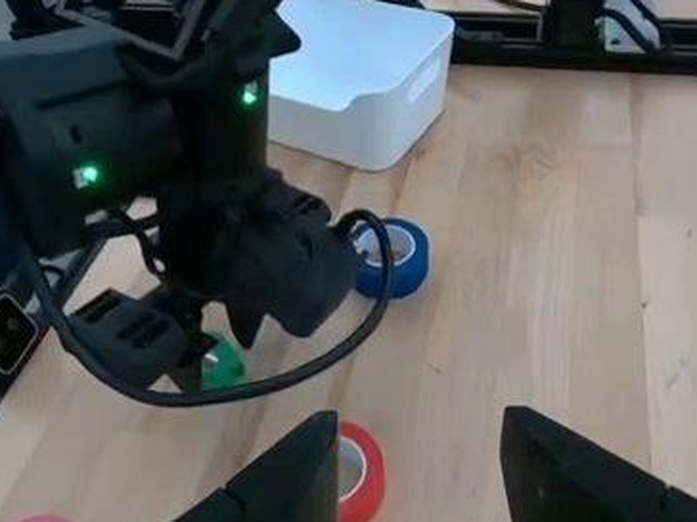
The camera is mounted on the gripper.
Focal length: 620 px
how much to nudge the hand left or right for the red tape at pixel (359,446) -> Something like 0.01m to the left.
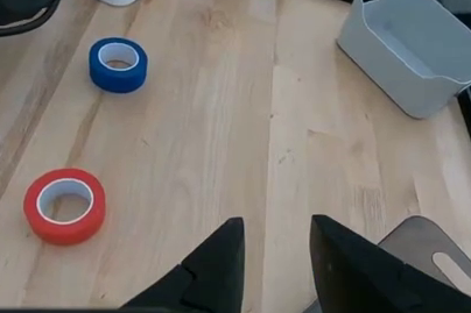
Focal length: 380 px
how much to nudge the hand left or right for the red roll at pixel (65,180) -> Something like 0.16m to the left.
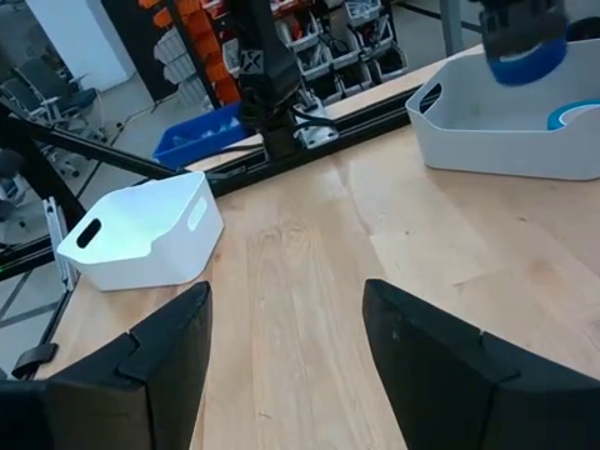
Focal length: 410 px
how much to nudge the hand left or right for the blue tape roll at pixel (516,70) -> Something like 0.21m to the right.
